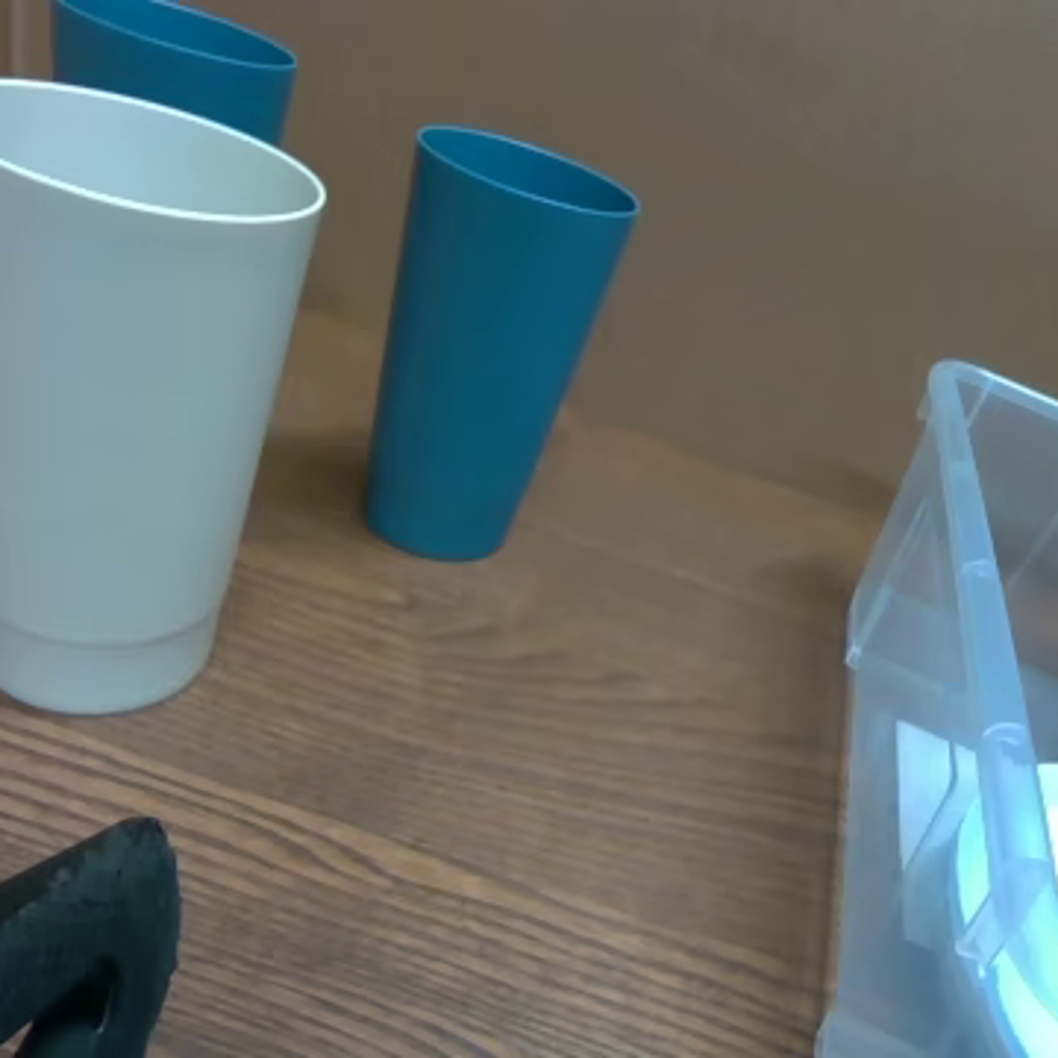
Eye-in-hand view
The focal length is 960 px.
Planning a pinch grasp: is the blue cup at pixel 521,221 narrower than the 5.3 in finger gap? Return JSON.
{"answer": true}

Give me a length estimate for the blue cup at pixel 521,221. In inches, please. Roughly is fine. Return JSON.
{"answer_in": 7}

Checking: how far is the blue cup at pixel 521,221 from my camera right now? In inches, please. Roughly is fine. Return JSON.
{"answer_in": 13}

